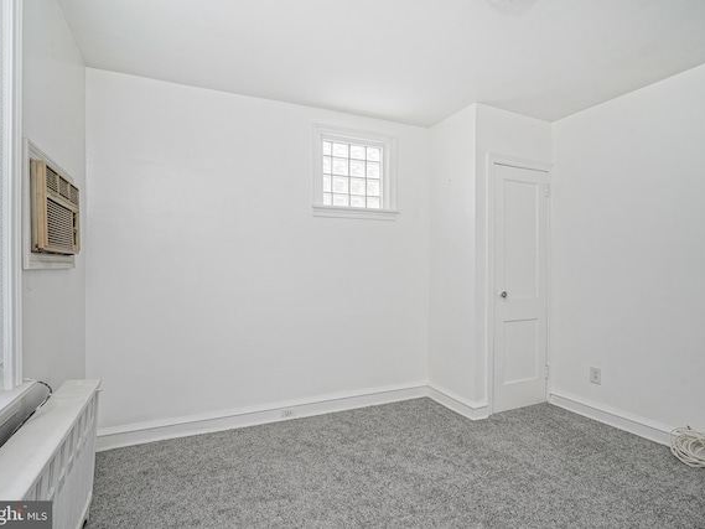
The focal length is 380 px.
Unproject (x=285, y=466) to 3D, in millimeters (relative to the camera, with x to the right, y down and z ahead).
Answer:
(-409, 1244, 2382)

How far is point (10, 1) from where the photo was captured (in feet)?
4.78

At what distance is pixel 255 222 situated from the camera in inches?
120

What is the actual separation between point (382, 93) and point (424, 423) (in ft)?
8.48

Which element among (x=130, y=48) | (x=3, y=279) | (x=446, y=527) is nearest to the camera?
(x=3, y=279)

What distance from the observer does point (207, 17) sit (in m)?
2.09

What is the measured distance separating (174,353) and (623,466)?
3.06m

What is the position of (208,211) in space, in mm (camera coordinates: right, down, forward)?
(-1071, -398, 2907)

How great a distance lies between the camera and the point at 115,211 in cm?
267

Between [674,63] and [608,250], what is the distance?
1.31m

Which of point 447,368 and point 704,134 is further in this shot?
point 447,368

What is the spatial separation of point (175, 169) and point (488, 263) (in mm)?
2522

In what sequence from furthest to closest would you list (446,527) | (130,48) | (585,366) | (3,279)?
(585,366) > (130,48) > (446,527) > (3,279)

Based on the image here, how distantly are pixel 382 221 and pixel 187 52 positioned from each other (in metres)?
1.93

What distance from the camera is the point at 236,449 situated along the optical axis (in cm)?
261

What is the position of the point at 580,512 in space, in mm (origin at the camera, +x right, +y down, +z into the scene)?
(1146, 1244, 1899)

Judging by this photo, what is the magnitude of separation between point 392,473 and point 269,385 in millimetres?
1242

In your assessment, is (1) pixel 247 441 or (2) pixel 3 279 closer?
(2) pixel 3 279

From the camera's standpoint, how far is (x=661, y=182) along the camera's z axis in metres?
2.65

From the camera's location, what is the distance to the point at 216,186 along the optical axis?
292 cm

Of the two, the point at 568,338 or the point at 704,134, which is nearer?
the point at 704,134

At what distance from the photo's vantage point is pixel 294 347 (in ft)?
10.4

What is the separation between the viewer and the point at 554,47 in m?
2.29
